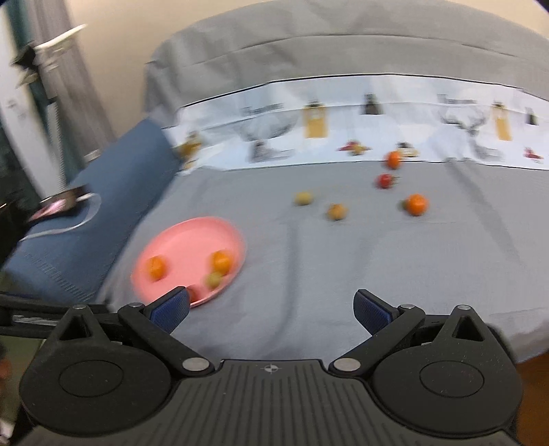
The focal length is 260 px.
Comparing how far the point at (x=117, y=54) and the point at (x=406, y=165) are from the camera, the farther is the point at (x=117, y=54).
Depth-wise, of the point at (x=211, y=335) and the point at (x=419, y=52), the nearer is the point at (x=211, y=335).
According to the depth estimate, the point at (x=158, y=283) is 41 cm from the camera.
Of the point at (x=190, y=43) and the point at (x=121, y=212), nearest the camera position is the point at (x=121, y=212).
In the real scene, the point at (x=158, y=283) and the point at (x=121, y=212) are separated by 19 cm, point to point.
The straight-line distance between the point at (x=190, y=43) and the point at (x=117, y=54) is 44 cm.
